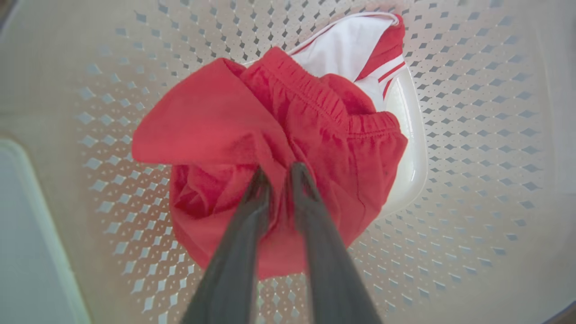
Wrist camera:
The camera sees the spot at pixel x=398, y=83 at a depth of 250 mm.
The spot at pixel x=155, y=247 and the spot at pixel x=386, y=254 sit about 193 mm from each other.
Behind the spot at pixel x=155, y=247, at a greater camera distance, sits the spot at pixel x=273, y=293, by 37 mm.
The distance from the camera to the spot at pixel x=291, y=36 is 188 mm.
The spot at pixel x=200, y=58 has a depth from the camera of 171 mm.
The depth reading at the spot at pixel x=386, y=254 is 208 mm.
